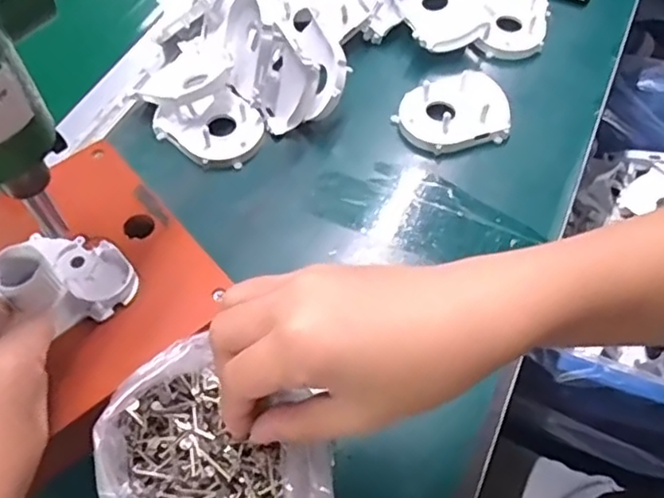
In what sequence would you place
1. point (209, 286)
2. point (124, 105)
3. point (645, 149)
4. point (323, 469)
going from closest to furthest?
point (323, 469)
point (209, 286)
point (124, 105)
point (645, 149)

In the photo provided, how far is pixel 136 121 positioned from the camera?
493mm

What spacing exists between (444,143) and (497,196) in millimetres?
60

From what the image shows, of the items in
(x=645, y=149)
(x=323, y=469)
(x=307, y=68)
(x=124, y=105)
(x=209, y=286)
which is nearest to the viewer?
(x=323, y=469)

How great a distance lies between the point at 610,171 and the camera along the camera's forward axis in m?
0.75

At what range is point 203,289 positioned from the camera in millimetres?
331

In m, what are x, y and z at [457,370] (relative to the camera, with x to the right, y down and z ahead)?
(0.048, 0.046, 0.232)

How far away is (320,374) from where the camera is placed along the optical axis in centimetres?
22.0

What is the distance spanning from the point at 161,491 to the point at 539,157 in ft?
1.18

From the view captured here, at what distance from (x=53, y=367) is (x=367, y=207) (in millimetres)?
236

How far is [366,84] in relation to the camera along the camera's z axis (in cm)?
51.6

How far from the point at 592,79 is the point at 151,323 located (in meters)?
0.41

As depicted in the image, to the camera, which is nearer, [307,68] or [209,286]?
[209,286]

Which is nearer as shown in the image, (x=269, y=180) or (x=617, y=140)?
(x=269, y=180)

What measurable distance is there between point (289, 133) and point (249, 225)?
0.303ft

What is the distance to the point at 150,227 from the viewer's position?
0.35 metres

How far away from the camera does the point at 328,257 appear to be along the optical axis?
1.384ft

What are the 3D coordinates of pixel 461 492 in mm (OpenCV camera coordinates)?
(72, 136, 342)

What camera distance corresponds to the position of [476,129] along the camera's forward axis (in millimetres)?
476

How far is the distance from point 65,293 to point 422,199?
0.820 ft

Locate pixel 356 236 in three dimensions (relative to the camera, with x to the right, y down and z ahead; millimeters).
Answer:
(17, -9, 432)

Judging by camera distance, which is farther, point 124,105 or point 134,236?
point 124,105

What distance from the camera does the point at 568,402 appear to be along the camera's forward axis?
55.5cm
